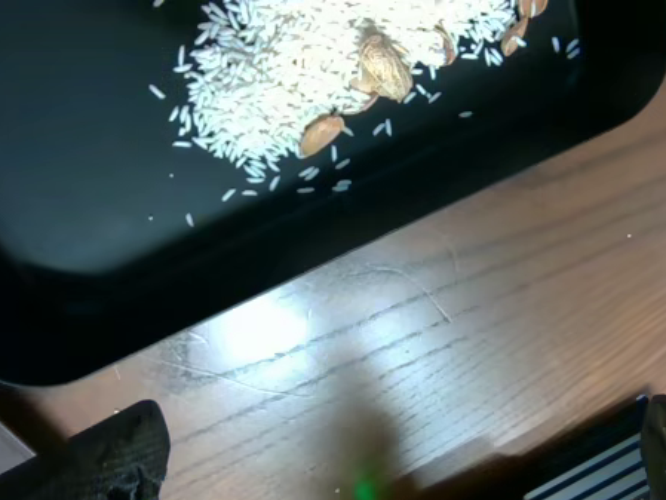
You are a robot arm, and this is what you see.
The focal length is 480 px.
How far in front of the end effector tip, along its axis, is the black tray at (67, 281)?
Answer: 10.4 cm.
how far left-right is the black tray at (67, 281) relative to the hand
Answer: 13.5 cm to the left.
